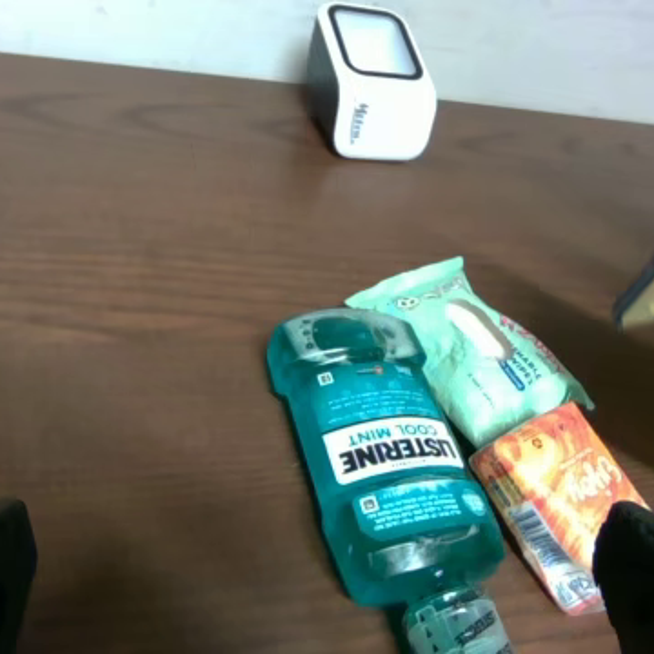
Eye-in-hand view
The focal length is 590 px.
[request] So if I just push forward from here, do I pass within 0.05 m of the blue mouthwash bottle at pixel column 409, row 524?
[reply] No
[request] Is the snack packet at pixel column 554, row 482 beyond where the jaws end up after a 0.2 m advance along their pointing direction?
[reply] No
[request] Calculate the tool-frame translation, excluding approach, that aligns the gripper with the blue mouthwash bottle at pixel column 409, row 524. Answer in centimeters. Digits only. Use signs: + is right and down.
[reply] 3.6, 8.4
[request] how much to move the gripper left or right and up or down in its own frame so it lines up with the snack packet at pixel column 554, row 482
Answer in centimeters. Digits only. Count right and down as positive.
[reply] 9.9, 8.9
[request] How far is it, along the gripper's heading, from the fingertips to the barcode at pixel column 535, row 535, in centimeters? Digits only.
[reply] 10.7
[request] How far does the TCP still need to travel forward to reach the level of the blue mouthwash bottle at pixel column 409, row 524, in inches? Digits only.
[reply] 3.5
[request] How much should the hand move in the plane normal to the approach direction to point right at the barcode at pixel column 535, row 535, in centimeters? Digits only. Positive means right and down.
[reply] 9.2, 10.9
